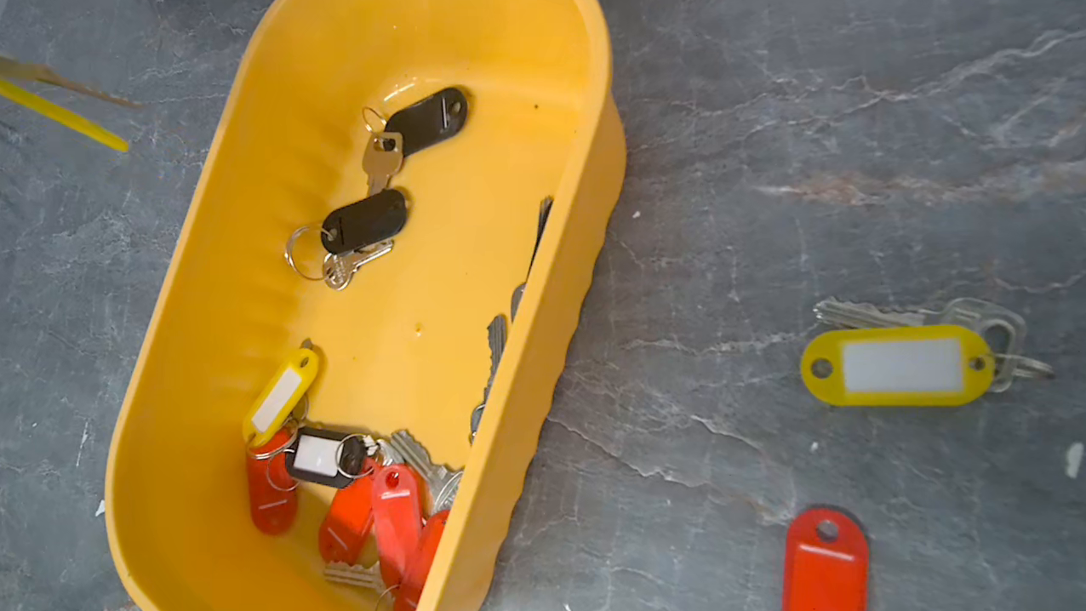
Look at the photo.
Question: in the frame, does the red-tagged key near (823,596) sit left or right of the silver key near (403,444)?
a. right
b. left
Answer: a

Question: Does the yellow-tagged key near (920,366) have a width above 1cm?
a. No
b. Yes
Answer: b

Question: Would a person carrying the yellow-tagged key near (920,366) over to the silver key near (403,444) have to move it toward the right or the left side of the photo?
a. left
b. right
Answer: a

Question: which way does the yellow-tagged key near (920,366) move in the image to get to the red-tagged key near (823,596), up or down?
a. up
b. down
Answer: b

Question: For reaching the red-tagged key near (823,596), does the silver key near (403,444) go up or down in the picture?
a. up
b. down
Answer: b

